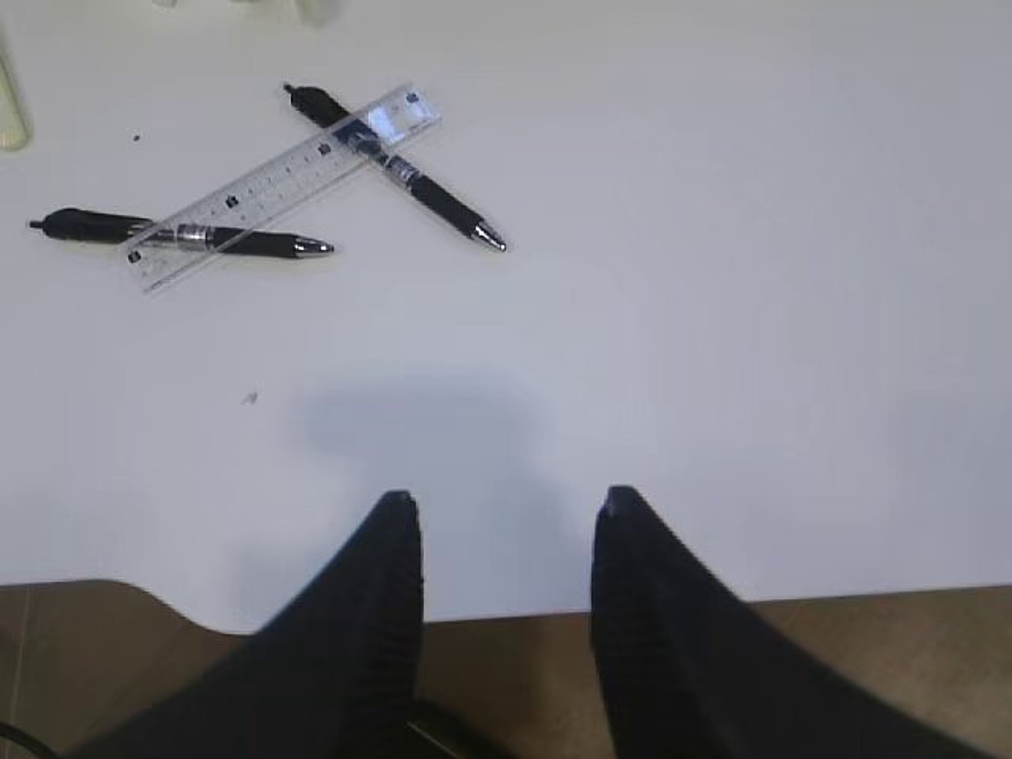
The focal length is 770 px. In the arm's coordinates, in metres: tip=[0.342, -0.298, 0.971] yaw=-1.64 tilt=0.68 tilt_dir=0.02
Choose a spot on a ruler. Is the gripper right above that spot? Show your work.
Ruler: pixel (321, 162)
Going straight down, the gripper lands at: (529, 531)
Error right in the image ≈ -0.094 m
Error up in the image ≈ 0.172 m
Image right, in the arm's axes = (cos(yaw), sin(yaw)) = (cos(-1.64), sin(-1.64)) = (-0.069, -0.998)
Image up, in the arm's axes = (-sin(yaw), cos(yaw)) = (0.998, -0.069)
Move = error right × image right + error up × image up = -0.094 × (-0.069, -0.998) + 0.172 × (0.998, -0.069) = (0.178, 0.082) m
New position = tip + move = (0.342, -0.298) + (0.178, 0.082) = (0.520, -0.216) m
Distance to move = √(0.178² + 0.082²) = 0.196 m
Lined up (within 0.02 m)? 0.196 ≥ 0.02, so no
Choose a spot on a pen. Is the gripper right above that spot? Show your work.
Pen: pixel (310, 101)
Going straight down, the gripper lands at: (529, 531)
Error right in the image ≈ -0.104 m
Error up in the image ≈ 0.208 m
Image right, in the arm's axes = (cos(yaw), sin(yaw)) = (cos(-1.64), sin(-1.64)) = (-0.069, -0.998)
Image up, in the arm's axes = (-sin(yaw), cos(yaw)) = (0.998, -0.069)
Move = error right × image right + error up × image up = -0.104 × (-0.069, -0.998) + 0.208 × (0.998, -0.069) = (0.215, 0.089) m
New position = tip + move = (0.342, -0.298) + (0.215, 0.089) = (0.557, -0.209) m
Distance to move = √(0.215² + 0.089²) = 0.233 m
Lined up (within 0.02 m)? 0.233 ≥ 0.02, so no
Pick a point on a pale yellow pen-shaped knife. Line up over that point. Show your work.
Pale yellow pen-shaped knife: pixel (11, 125)
Going straight down, the gripper lands at: (529, 531)
Error right in the image ≈ -0.257 m
Error up in the image ≈ 0.204 m
Image right, in the arm's axes = (cos(yaw), sin(yaw)) = (cos(-1.64), sin(-1.64)) = (-0.069, -0.998)
Image up, in the arm's axes = (-sin(yaw), cos(yaw)) = (0.998, -0.069)
Move = error right × image right + error up × image up = -0.257 × (-0.069, -0.998) + 0.204 × (0.998, -0.069) = (0.221, 0.242) m
New position = tip + move = (0.342, -0.298) + (0.221, 0.242) = (0.563, -0.056) m
Distance to move = √(0.221² + 0.242²) = 0.328 m
Lined up before the move (within 0.02 m)? 0.328 ≥ 0.02, so no
